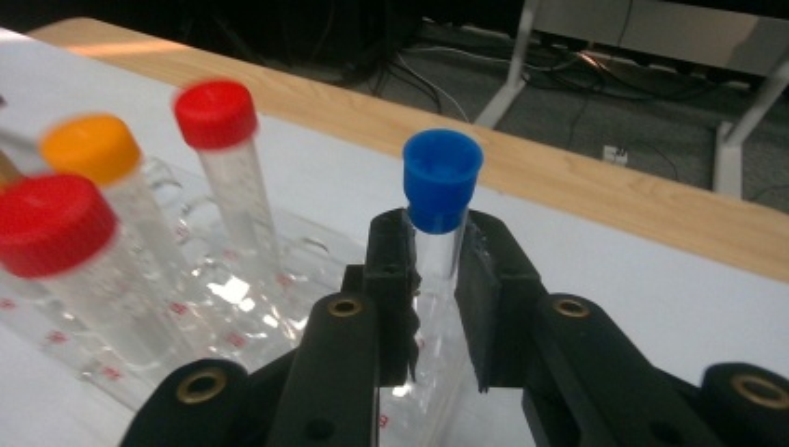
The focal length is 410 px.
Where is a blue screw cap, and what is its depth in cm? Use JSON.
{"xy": [441, 153], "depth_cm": 6.9}
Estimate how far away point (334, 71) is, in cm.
159.2
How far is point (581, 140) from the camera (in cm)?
138.4
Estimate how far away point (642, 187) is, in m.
0.306
